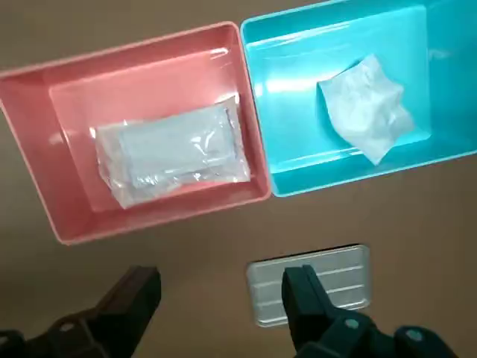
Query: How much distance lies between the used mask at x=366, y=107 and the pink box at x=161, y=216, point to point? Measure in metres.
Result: ~0.373 m
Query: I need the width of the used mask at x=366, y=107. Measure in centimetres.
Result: I'd estimate 12.1 cm.
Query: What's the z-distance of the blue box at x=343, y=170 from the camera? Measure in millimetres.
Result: Looks like 467 mm.
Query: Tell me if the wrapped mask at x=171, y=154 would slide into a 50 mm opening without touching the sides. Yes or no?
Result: no
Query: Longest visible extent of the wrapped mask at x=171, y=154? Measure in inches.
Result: I make the wrapped mask at x=171, y=154 about 10.0 in.
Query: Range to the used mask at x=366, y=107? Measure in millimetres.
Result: About 473 mm.
